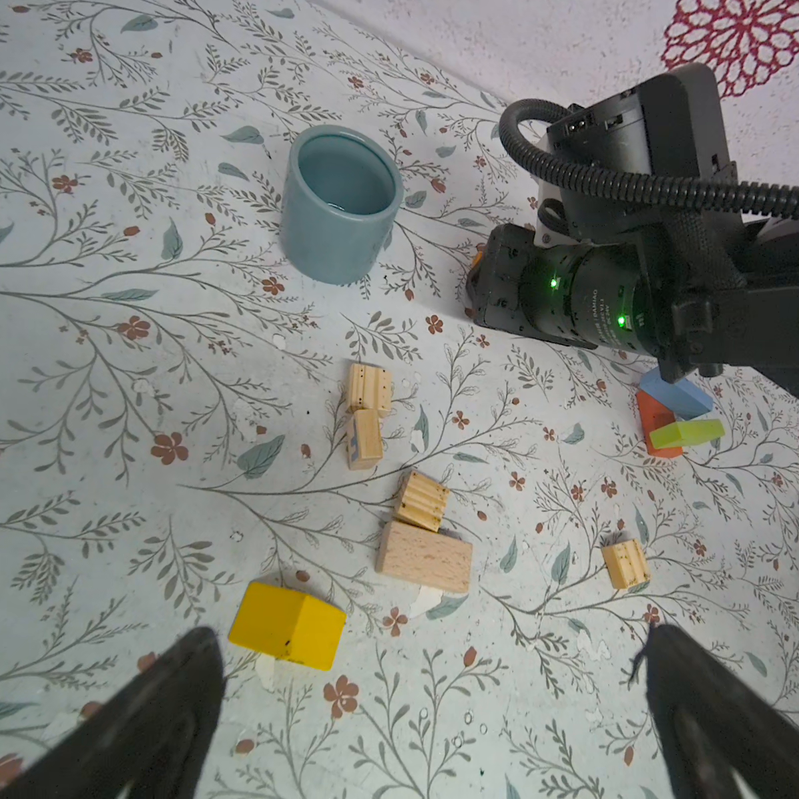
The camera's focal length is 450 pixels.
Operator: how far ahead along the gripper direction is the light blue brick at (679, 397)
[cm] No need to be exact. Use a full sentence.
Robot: The forward distance from the fingertips along the gripper's pointing direction to the light blue brick at (679, 397) is 30 cm.
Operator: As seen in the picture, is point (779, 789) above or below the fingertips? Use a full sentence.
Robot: In the picture, point (779, 789) is below the fingertips.
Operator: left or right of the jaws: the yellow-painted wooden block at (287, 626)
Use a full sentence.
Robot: With the gripper as reference, the yellow-painted wooden block at (287, 626) sits to the left.
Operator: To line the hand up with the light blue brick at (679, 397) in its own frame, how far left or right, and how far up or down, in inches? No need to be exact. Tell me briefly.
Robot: You'd move 9 in right and 4 in down.
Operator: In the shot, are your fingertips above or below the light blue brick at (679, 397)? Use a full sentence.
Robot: In the shot, the fingertips are below the light blue brick at (679, 397).
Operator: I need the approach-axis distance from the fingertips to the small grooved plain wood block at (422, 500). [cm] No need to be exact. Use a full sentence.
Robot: The fingertips would draw even with the small grooved plain wood block at (422, 500) after a forward move of 17 cm.
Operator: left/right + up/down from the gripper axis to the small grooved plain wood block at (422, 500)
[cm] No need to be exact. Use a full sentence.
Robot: It's 1 cm left and 10 cm down in the gripper's frame.
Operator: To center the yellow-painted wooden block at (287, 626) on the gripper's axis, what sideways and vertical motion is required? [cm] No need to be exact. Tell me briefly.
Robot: Go 8 cm left and 11 cm down.
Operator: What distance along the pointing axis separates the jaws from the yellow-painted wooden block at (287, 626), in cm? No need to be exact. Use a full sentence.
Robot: For the fingertips to be even with the yellow-painted wooden block at (287, 626), the arm must advance 9 cm.
